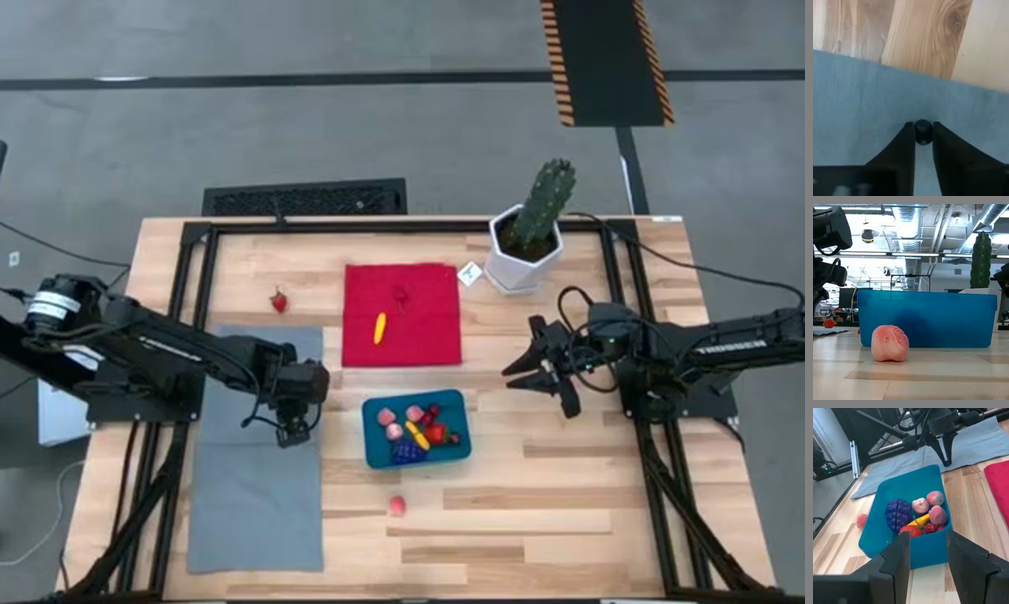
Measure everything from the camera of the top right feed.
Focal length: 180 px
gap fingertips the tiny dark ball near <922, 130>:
0.4 centimeters
